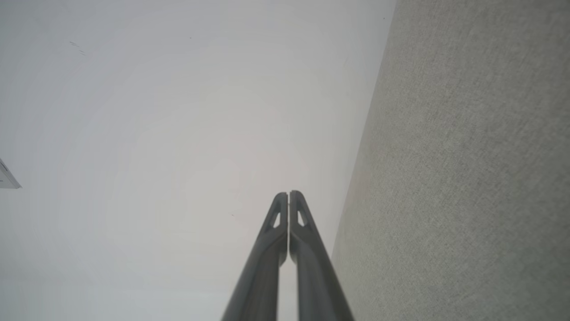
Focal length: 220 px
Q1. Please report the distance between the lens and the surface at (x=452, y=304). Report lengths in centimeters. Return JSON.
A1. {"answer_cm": 16.7}

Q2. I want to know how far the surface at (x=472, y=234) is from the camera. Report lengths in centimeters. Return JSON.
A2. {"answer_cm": 15.1}

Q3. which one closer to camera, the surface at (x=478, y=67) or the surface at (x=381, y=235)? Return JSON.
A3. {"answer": "surface at (x=478, y=67)"}

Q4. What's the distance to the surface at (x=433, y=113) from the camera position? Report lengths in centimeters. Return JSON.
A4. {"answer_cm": 19.7}

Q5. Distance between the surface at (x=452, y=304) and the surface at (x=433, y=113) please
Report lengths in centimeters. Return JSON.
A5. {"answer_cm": 15.9}

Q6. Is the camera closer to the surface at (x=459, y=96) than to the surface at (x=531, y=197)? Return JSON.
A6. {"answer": false}

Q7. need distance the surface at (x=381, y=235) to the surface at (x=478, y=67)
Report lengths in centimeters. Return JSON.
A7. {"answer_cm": 21.3}

